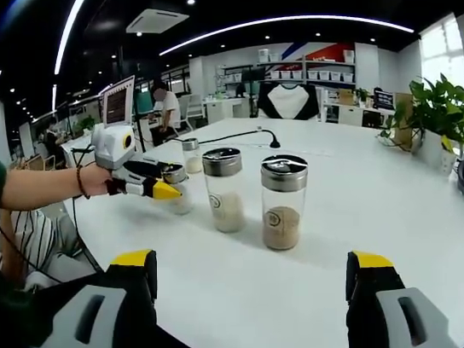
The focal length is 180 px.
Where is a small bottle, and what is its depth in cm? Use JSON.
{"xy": [189, 145], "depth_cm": 43.8}
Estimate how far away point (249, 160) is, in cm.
52.7
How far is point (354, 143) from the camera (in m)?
0.647
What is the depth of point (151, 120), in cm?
216.9
